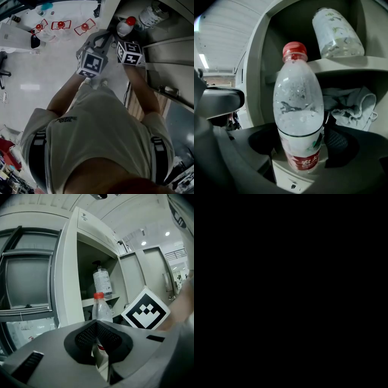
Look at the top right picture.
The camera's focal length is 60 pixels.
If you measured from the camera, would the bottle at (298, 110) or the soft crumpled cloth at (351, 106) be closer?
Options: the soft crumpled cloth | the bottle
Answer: the bottle
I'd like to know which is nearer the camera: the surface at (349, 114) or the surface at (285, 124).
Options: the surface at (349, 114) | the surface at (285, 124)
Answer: the surface at (285, 124)
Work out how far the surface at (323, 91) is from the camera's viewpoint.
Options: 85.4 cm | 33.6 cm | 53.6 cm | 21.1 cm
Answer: 21.1 cm
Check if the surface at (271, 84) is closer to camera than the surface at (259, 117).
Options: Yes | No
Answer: No
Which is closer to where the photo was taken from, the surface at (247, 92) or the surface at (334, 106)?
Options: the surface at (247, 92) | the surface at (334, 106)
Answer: the surface at (247, 92)
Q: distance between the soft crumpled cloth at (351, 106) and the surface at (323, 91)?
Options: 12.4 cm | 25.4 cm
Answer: 12.4 cm
